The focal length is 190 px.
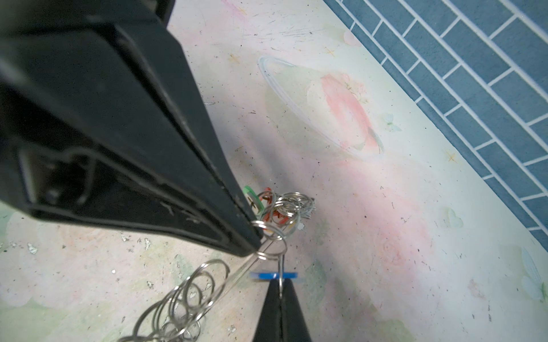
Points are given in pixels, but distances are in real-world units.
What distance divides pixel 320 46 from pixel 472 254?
0.461m

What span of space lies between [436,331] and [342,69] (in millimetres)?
440

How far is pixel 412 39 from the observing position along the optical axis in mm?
422

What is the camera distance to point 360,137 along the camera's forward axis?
34.8 cm

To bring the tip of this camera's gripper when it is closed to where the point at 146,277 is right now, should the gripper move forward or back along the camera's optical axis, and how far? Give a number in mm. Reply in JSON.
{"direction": "forward", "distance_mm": 96}

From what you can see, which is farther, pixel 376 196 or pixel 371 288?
pixel 376 196

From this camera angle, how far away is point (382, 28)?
1.502 feet

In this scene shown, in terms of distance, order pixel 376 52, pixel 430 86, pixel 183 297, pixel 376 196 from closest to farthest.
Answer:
pixel 183 297 < pixel 376 196 < pixel 430 86 < pixel 376 52

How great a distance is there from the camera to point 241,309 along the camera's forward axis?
200 millimetres

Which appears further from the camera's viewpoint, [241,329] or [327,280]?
[327,280]

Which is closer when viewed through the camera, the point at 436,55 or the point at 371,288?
the point at 371,288

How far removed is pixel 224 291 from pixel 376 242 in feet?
0.691

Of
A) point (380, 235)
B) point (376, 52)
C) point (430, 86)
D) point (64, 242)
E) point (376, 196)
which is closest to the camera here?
point (64, 242)

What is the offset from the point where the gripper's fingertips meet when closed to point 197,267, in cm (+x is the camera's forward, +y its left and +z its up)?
(11.0, 8.5, -3.7)

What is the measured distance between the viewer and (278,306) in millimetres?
71

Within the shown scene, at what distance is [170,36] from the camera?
0.198 feet

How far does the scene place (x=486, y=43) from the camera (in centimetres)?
34.3

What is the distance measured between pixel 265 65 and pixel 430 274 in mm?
411

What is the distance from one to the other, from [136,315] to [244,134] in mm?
223

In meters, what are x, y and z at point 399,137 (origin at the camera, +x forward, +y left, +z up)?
(0.378, -0.236, 0.075)

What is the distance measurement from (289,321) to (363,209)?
25.8cm

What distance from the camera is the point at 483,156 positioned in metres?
0.409

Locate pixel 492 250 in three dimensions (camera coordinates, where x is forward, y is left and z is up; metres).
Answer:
(0.335, -0.371, -0.116)

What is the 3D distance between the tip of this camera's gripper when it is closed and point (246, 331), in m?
0.141

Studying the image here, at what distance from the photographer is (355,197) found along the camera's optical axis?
29.6cm

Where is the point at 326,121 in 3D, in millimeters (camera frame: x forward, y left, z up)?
(339, -84, 94)

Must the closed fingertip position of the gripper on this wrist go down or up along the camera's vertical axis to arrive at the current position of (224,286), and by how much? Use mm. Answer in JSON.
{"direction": "down", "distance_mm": 55}
